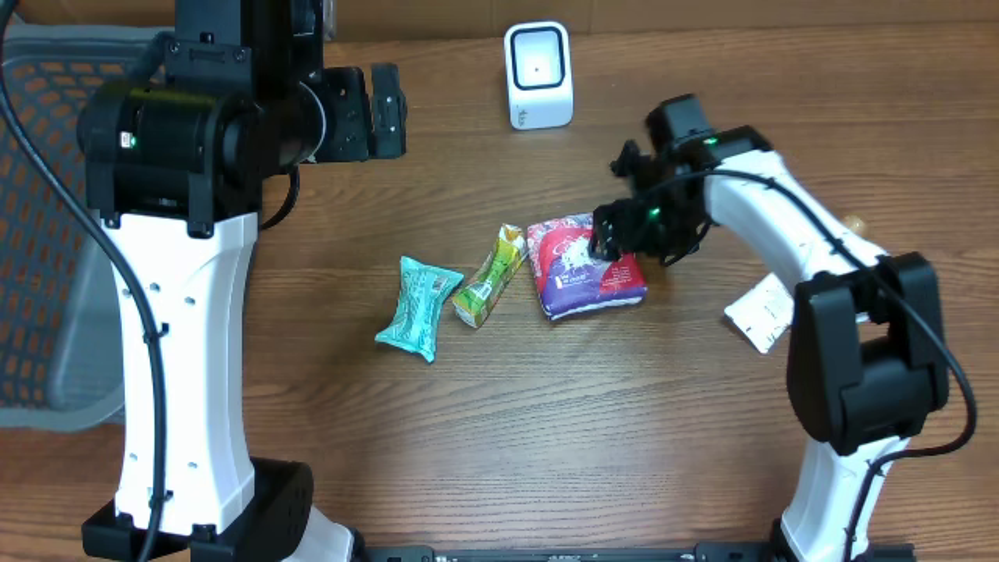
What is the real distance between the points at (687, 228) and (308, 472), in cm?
48.0
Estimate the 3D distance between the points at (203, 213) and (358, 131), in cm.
18.7
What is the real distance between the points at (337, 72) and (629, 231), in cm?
41.0
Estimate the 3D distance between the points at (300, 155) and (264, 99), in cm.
5.9
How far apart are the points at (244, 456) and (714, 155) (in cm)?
46.1
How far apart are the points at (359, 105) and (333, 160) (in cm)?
4.5
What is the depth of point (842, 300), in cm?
47.7
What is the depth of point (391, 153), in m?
0.536
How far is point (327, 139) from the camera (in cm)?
50.6
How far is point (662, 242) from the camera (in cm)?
80.4
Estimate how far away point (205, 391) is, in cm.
37.8
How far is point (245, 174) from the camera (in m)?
0.365
